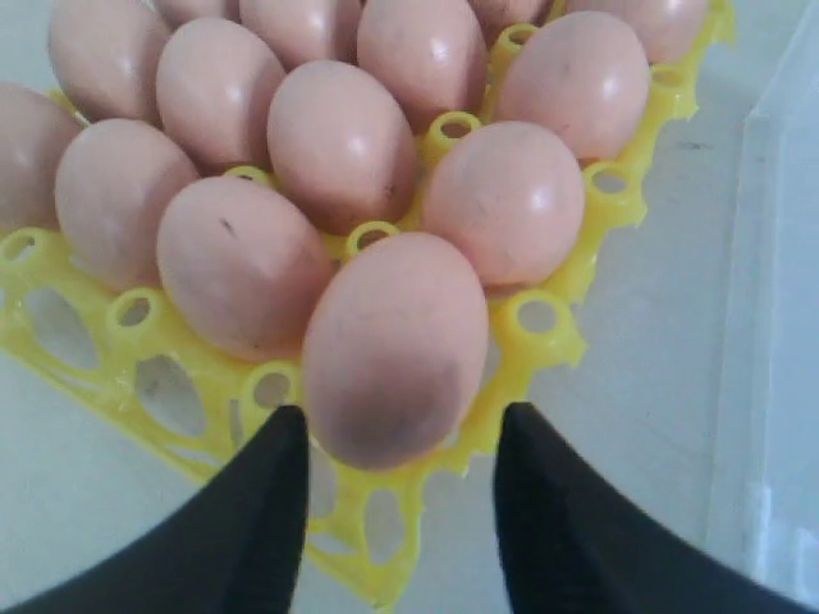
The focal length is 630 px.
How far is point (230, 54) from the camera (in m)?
0.18
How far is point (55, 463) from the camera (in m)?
0.20
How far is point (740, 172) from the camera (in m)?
0.24
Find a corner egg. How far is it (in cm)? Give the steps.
Location: (394, 348)
Endpoints: (395, 237), (395, 467)
Span in pixels = 467 - 237 = 230 px
Actual span ≈ 4.9 cm
Depth = focal length · actual span / span in pixels = 630 · 4.9 / 230 = 13.4 cm
